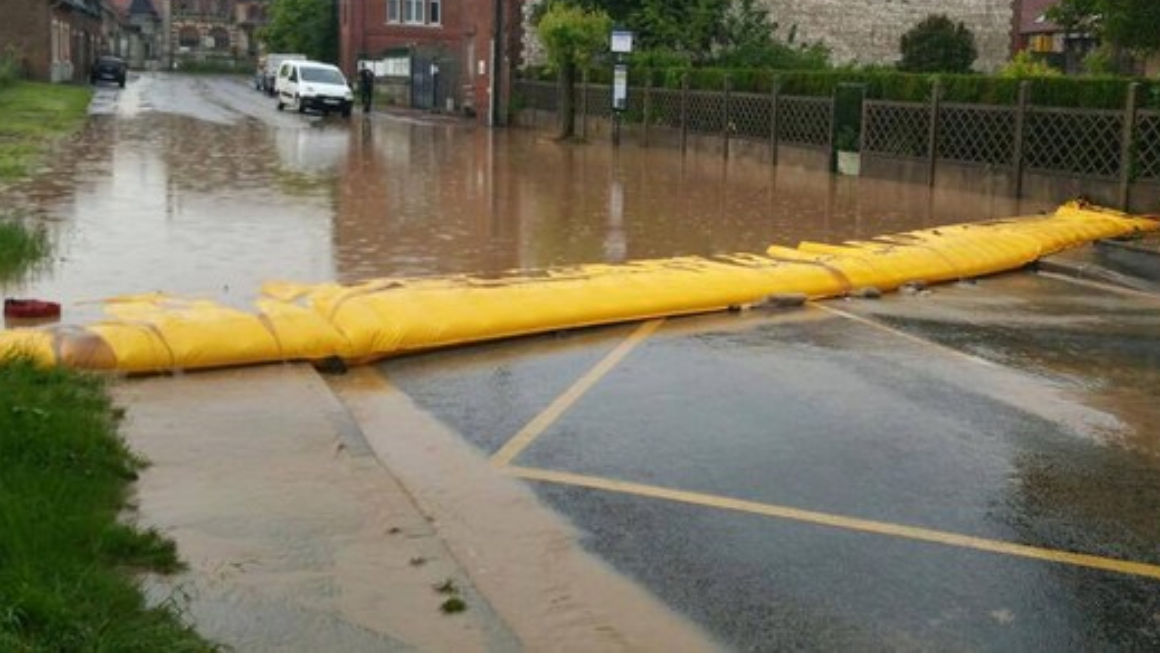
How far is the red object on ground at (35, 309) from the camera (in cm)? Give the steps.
Endpoints: (2, 308), (61, 309)
True size ~ 37.7 cm
Size in the image = sqrt((61 - 2)**2 + (309 - 308)**2) = 59 px
Focal length ~ 1260 px
Distance = focal length * true size / size in the image = 1260 * 37.7 / 59 = 805.1 cm
